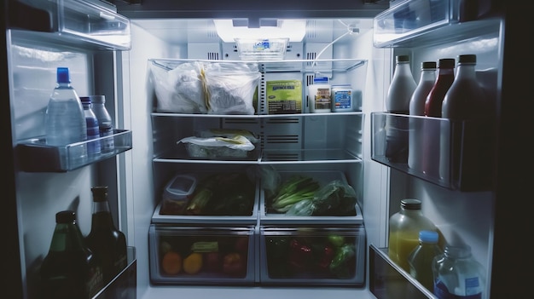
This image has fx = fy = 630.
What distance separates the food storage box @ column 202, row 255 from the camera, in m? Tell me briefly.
1.98 m from the camera.
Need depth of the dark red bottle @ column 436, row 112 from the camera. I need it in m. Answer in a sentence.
I'd say 1.31 m.
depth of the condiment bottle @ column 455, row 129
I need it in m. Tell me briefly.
1.18 m, roughly.
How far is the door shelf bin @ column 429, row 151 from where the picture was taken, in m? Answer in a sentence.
It's roughly 1.29 m from the lens.
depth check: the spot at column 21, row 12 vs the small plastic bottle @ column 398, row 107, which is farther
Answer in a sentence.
The small plastic bottle @ column 398, row 107 lies farther out.
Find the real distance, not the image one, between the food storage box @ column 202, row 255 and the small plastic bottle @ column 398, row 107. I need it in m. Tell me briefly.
0.82 m
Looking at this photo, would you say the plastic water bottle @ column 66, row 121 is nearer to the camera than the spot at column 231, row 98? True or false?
True.
